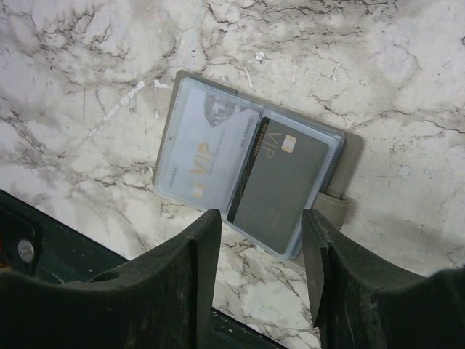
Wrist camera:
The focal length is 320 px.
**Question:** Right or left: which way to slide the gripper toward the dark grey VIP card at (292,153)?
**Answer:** Relative to my fingers, the dark grey VIP card at (292,153) is on my right.

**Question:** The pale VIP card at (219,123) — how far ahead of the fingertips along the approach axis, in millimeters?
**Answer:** The gripper's remaining advance to be level with the pale VIP card at (219,123) is 99 millimeters.

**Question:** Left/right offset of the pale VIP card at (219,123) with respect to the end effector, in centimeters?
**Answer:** The horizontal offset in the image from the tool tip to the pale VIP card at (219,123) is 3.4 centimeters left.

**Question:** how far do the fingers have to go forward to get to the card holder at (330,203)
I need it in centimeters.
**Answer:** The fingertips would draw level with the card holder at (330,203) after a forward move of 3.8 centimeters.

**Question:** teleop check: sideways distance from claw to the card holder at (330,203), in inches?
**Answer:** The lateral offset of the card holder at (330,203) from the gripper fingertips is 1.7 inches right.

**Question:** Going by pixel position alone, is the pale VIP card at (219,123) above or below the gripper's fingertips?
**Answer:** In the photo, the pale VIP card at (219,123) is above the gripper's fingertips.

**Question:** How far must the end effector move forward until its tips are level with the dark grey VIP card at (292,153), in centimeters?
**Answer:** Along the gripper's pointing direction, the dark grey VIP card at (292,153) lies ahead of the fingertips by 6.8 centimeters.

